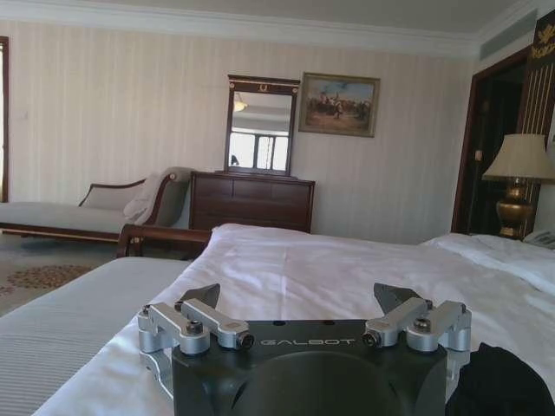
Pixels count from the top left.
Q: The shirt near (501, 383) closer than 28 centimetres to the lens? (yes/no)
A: no
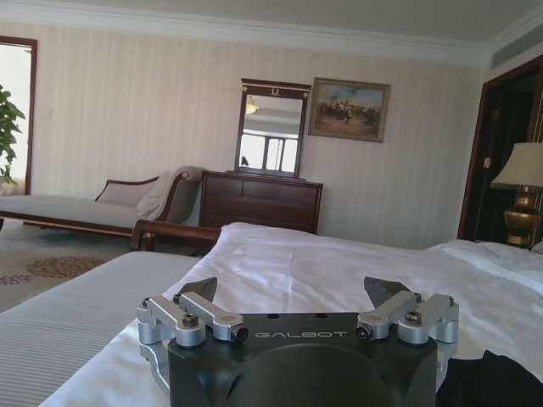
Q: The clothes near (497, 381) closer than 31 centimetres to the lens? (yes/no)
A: no
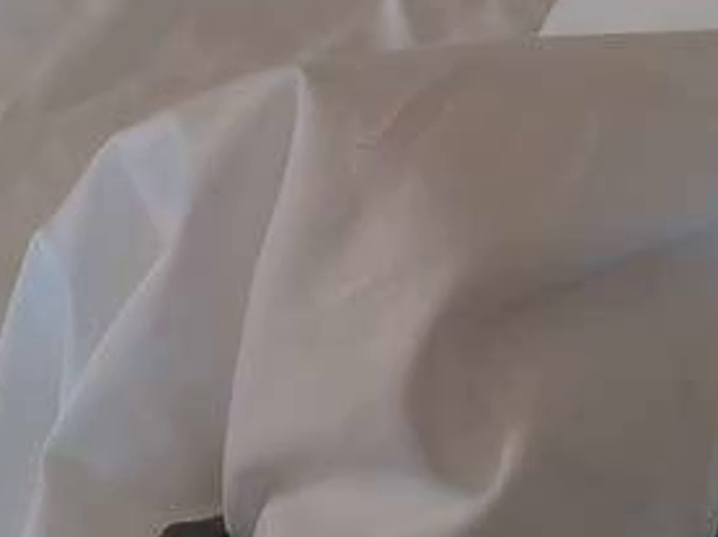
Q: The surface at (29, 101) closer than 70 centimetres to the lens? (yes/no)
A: yes
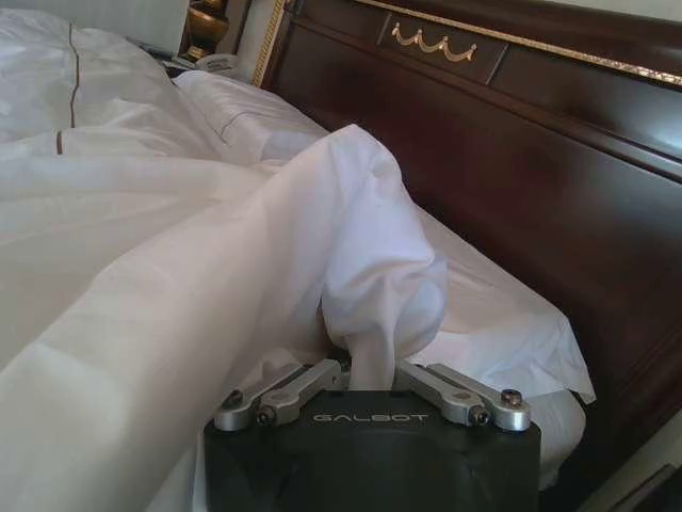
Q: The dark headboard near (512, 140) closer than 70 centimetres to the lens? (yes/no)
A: no
